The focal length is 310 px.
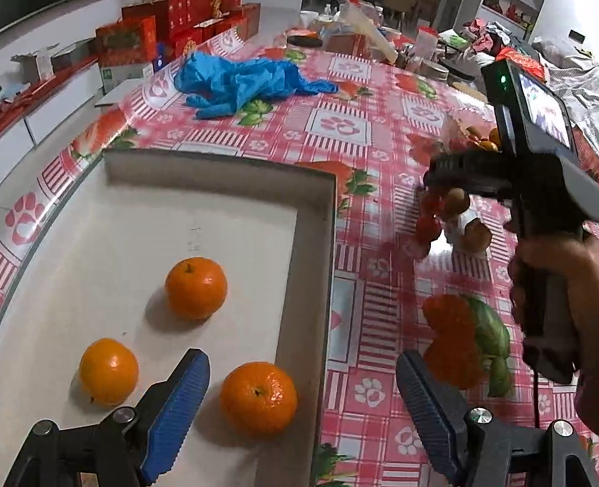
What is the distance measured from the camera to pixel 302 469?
0.431 feet

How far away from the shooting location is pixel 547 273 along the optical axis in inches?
5.23

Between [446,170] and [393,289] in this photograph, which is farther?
[393,289]

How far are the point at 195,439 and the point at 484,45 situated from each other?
2.905 metres

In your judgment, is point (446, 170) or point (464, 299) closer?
point (446, 170)

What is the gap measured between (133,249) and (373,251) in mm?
183

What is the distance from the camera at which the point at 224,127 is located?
0.322m

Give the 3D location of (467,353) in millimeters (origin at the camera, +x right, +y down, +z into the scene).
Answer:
(122, 77, 188)

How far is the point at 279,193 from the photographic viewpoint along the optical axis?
0.808ft

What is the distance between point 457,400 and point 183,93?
43.8 centimetres

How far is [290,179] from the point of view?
0.780 feet

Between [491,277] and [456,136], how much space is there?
0.175 m

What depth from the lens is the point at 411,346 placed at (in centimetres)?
18.8

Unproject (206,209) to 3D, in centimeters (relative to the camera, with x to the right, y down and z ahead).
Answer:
(-7.4, -2.8, 23.7)

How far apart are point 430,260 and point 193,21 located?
2.305m

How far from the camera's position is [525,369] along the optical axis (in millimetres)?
182

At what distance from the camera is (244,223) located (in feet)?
0.762

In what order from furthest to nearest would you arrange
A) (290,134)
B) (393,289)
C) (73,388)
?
(290,134), (393,289), (73,388)

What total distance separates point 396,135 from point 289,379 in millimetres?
322

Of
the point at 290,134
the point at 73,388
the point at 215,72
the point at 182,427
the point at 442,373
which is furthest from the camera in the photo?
the point at 215,72

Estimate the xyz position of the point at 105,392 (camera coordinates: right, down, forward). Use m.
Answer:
(-0.101, 0.074, 0.122)

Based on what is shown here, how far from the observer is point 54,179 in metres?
0.211

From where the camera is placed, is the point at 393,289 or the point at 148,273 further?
the point at 393,289
